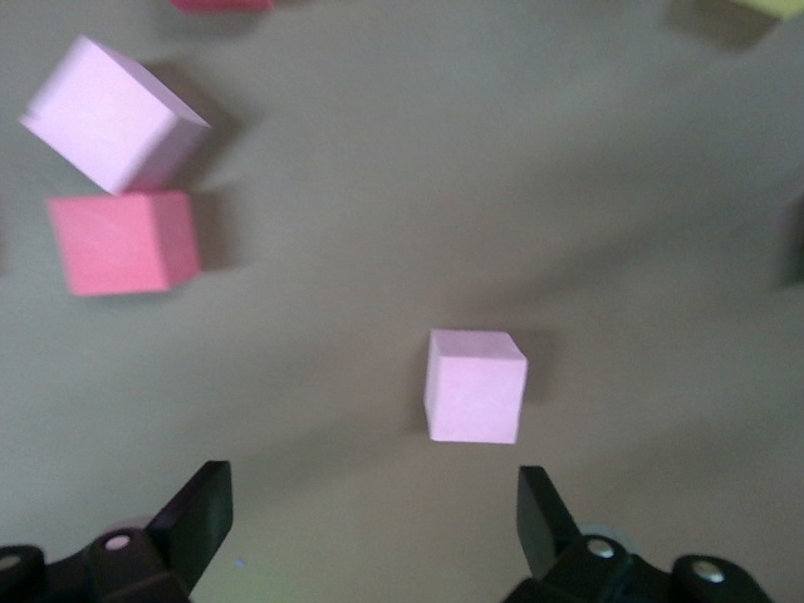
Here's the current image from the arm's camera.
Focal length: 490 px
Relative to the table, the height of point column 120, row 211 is 6.0 centimetres.
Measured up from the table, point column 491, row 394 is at 6.0 centimetres.
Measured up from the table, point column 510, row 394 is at 6.0 centimetres.
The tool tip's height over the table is 21.8 centimetres.
